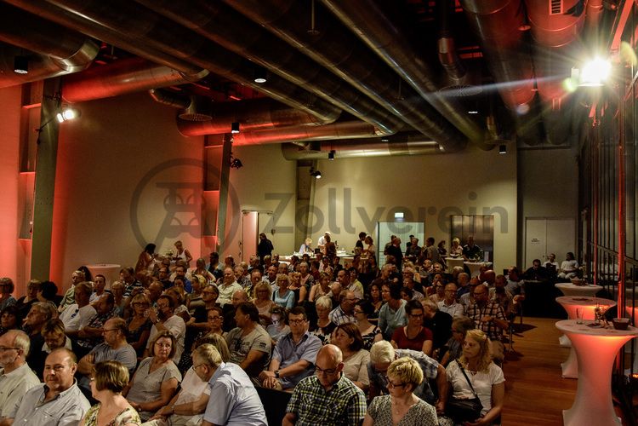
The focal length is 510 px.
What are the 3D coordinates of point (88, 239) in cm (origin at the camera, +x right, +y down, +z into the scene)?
(-440, 51, 977)

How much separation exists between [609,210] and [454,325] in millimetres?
3582

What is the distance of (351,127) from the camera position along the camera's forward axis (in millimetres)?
11750

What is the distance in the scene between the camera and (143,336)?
5051 mm

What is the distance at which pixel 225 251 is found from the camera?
44.3 ft

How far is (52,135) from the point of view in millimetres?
8484

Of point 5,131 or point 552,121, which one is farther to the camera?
point 552,121

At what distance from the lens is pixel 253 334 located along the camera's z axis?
179 inches

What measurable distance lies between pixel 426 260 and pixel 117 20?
7.19m

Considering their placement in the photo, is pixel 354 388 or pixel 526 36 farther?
pixel 526 36

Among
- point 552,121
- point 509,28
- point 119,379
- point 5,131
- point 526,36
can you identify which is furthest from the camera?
point 552,121

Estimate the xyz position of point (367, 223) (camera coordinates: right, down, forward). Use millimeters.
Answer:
(1524, 337, 16250)

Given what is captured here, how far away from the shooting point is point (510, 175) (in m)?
14.5

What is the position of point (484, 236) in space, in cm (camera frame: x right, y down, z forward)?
(483, 68, 1495)

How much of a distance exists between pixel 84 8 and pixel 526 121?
27.3 ft

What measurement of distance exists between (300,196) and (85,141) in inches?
323

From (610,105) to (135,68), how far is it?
6740 millimetres

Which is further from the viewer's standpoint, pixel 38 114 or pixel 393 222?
pixel 393 222

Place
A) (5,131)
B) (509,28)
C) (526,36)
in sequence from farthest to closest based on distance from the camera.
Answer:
(5,131) > (526,36) > (509,28)

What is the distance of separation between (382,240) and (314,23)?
38.3ft

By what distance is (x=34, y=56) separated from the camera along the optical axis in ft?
23.3

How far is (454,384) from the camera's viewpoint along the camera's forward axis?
144 inches

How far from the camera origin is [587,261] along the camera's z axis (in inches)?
391
